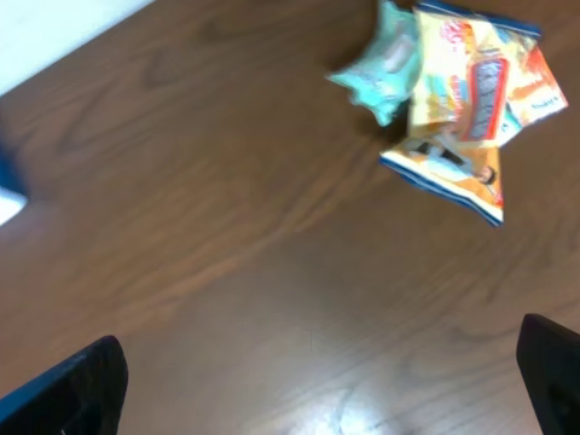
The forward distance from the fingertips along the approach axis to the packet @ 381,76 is 0.367 metres.
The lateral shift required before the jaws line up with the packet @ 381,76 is 0.073 metres to the right.
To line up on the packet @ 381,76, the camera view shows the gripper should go up.
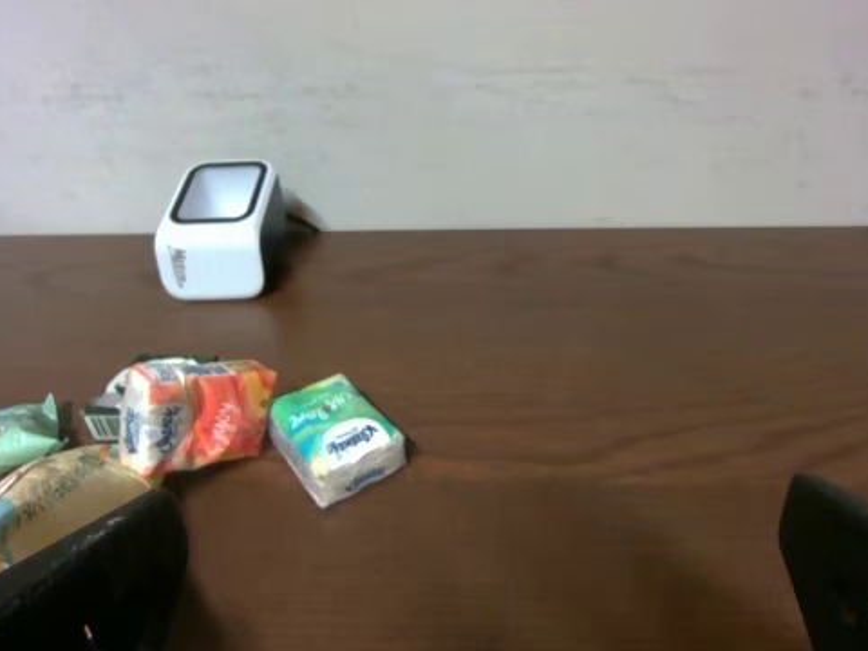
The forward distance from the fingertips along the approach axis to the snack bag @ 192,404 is 0.189 metres.
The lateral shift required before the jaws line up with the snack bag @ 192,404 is 0.147 metres to the left.
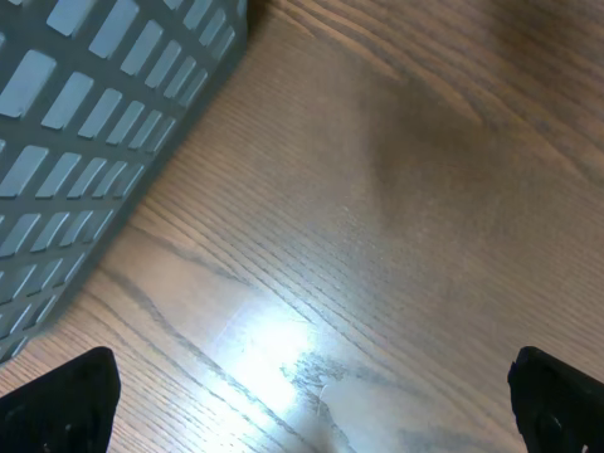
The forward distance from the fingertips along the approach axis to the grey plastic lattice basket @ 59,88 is 0.099 metres.
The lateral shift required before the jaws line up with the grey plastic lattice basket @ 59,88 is 0.099 metres to the left.
